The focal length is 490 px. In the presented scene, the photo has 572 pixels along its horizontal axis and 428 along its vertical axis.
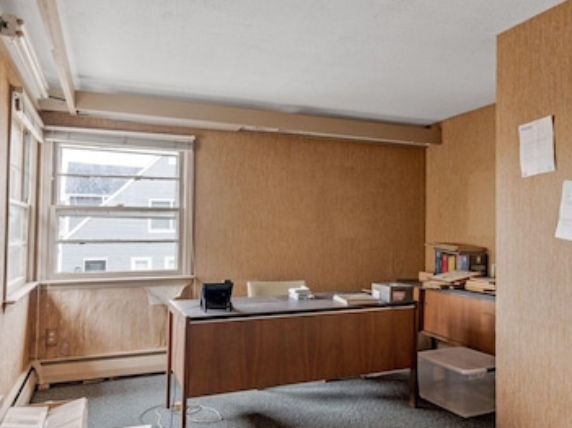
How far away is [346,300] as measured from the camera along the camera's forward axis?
329 cm

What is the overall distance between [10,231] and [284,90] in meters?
2.25

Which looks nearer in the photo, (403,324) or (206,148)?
(403,324)

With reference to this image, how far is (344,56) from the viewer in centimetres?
329

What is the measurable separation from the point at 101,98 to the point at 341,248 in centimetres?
260

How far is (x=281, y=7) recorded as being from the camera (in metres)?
2.65

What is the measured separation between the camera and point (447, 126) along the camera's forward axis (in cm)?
498

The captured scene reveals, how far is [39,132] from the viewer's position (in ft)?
14.1

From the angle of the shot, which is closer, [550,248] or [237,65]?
[550,248]

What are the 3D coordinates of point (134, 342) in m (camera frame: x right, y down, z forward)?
(-1.34, 1.17, 4.50)

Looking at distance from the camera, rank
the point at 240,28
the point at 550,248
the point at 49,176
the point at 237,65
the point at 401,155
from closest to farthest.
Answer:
1. the point at 550,248
2. the point at 240,28
3. the point at 237,65
4. the point at 49,176
5. the point at 401,155

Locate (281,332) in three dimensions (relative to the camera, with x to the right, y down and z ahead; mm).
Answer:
(-20, 747, 3019)

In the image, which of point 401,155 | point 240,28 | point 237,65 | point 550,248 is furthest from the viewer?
point 401,155

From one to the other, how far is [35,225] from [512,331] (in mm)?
3813

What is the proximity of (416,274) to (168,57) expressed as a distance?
11.3 ft

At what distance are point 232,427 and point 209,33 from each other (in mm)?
2442

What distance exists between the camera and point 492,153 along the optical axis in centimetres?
424

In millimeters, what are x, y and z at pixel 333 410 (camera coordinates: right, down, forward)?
(341, 1399, 3345)

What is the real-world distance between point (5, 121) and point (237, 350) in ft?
6.67

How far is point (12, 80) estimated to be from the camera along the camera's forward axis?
11.4 feet

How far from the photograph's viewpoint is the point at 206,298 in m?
3.09

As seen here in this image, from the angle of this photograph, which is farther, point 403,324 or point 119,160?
point 119,160

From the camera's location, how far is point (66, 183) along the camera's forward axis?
4.54 m
